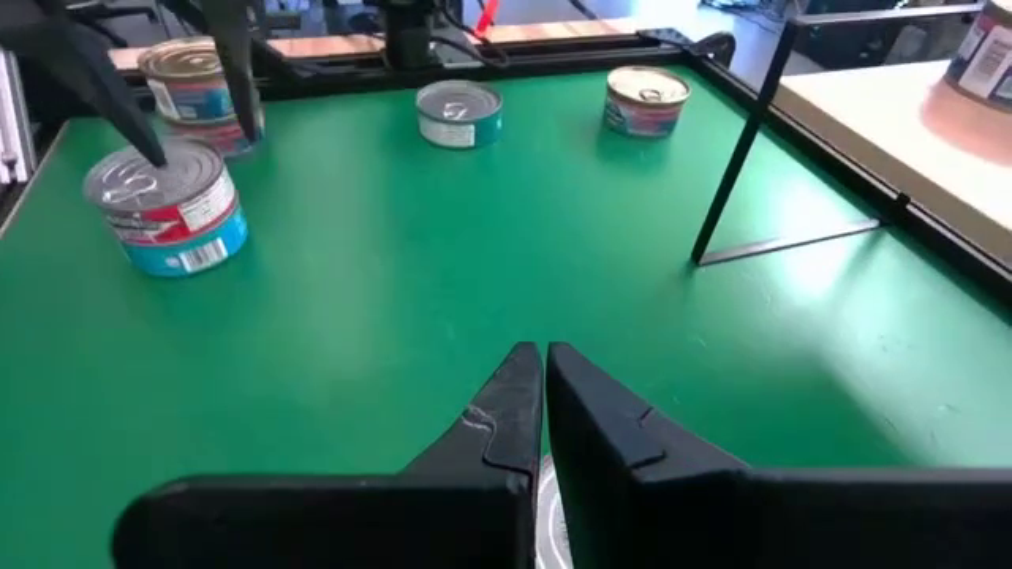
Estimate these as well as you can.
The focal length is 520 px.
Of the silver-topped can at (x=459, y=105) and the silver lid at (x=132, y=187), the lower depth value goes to the silver lid.
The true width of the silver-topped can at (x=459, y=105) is 0.08 m.
